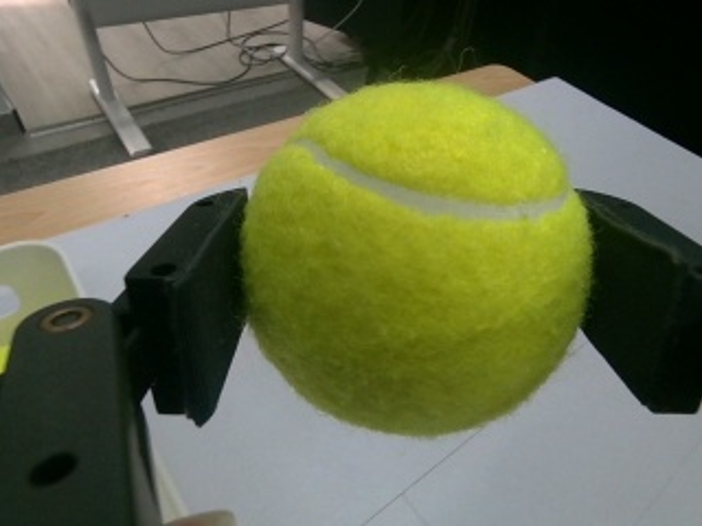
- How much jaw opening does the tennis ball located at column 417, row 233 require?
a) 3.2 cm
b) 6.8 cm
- b
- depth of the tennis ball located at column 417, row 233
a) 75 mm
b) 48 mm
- a
